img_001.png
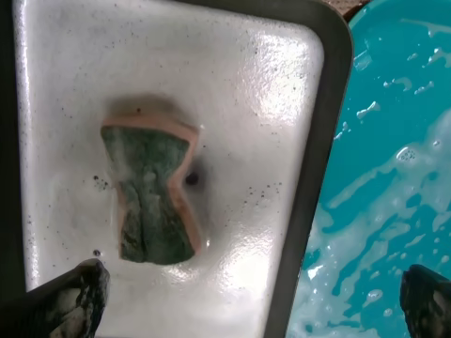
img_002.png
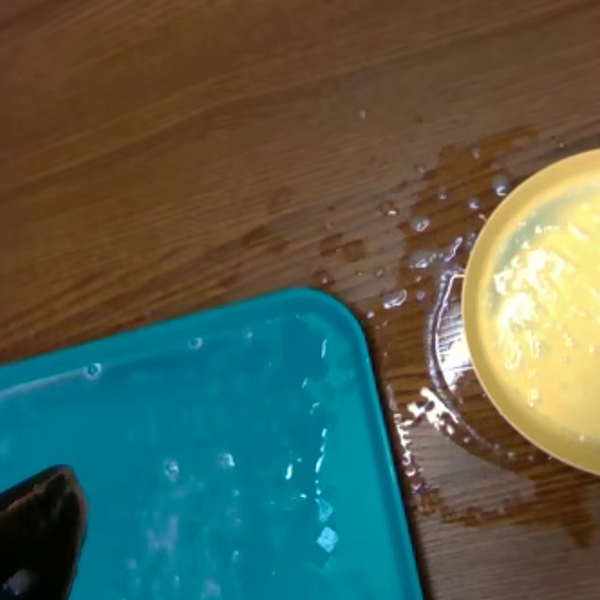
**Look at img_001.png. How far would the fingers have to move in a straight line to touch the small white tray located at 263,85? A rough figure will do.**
12cm

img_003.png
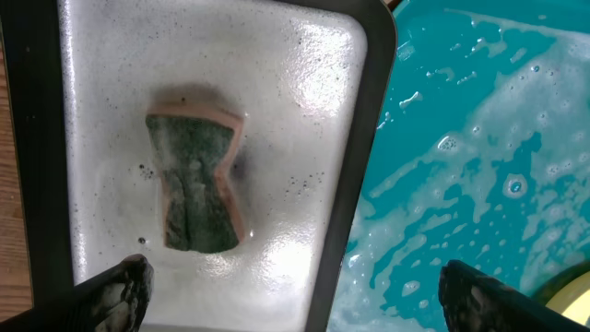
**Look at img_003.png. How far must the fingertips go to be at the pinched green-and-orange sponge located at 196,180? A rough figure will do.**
10cm

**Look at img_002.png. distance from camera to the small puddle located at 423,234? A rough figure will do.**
39cm

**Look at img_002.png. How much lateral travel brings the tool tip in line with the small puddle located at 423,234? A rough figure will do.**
4cm to the right

